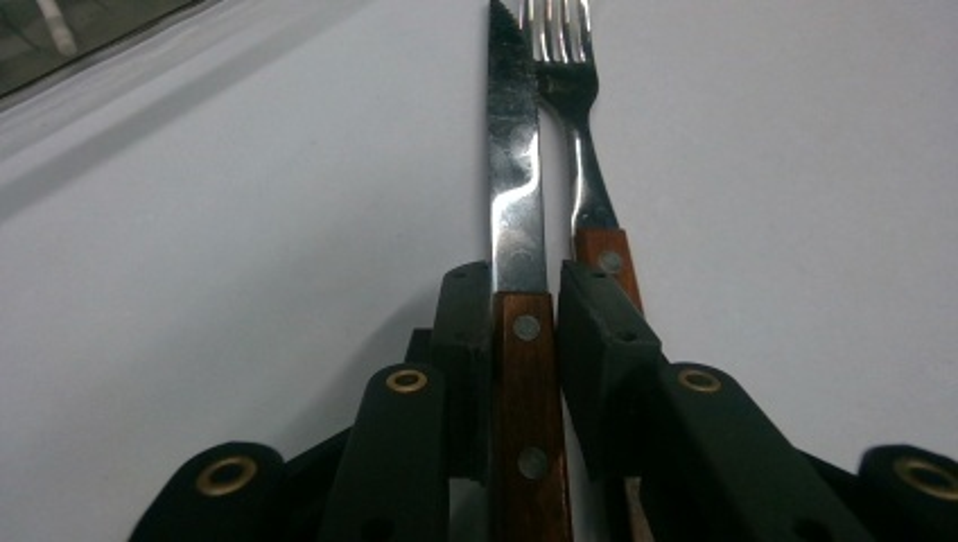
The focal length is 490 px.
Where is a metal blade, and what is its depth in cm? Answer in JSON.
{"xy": [509, 109], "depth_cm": 14.0}
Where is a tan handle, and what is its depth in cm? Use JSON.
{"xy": [529, 479], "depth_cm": 8.0}
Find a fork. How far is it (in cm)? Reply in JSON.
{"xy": [604, 245], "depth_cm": 10.5}
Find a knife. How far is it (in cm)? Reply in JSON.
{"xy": [529, 513], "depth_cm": 7.7}
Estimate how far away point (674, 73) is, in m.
0.163
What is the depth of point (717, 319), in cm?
12.5
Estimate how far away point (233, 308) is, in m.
0.113
